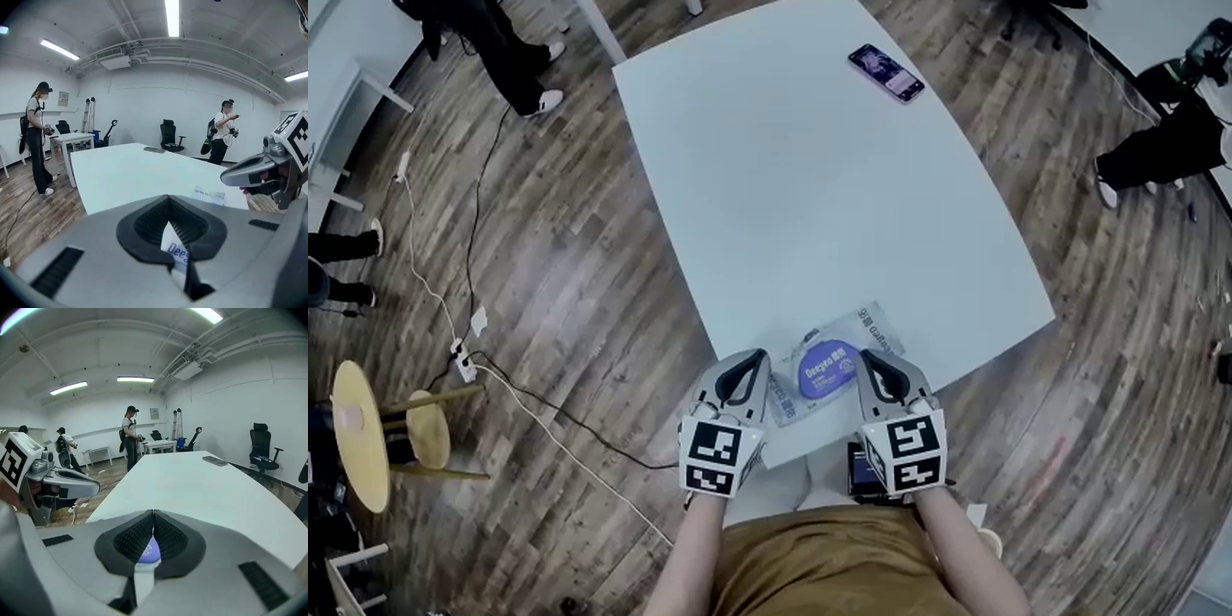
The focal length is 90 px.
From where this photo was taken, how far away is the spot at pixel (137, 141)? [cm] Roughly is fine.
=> It's about 309 cm away.
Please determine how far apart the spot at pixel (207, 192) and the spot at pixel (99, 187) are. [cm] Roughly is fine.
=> ~33 cm
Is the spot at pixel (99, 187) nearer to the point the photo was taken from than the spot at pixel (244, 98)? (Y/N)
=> Y
